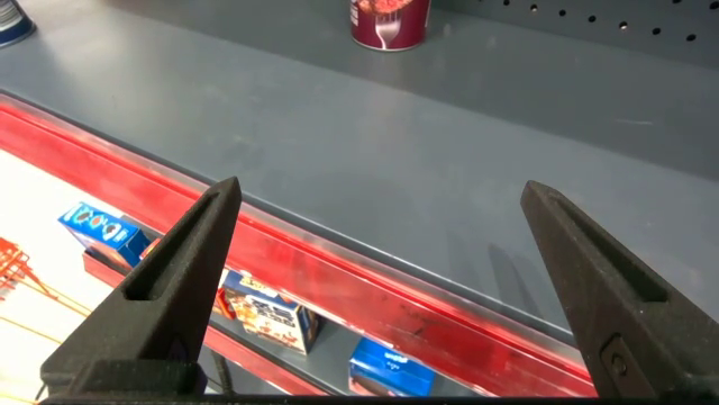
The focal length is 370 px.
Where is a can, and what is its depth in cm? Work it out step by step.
Pixel: (388, 20)
Edges: (352, 25), (426, 25)
Apparent size = 426 − 352 = 74 px
Actual size ≈ 6.2 cm
Distance from the camera = focal length × actual size / apparent size = 370 × 6.2 / 74 = 31.0 cm
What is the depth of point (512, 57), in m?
0.290
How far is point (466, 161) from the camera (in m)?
0.217
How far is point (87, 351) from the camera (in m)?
0.064
